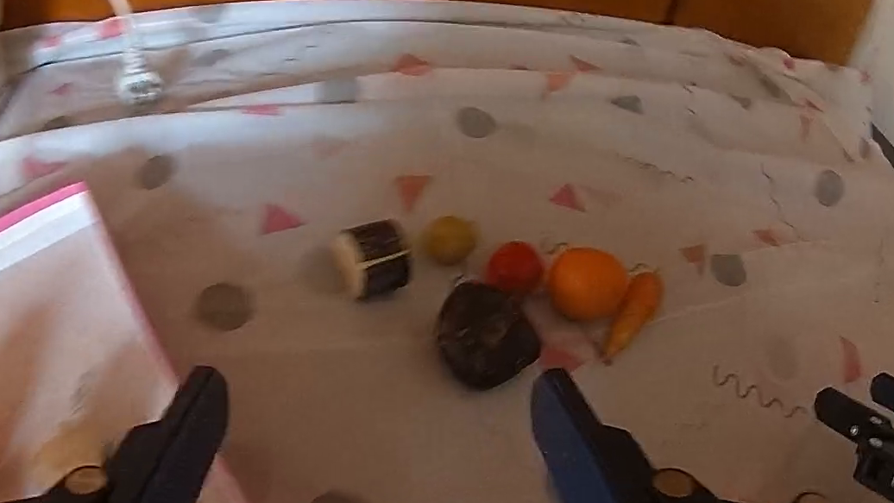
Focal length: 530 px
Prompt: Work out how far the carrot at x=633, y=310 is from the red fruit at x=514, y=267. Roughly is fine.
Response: 70 millimetres.

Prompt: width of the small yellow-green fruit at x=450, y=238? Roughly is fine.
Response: 30 millimetres.

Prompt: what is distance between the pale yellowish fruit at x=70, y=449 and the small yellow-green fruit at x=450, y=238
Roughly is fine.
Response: 208 millimetres.

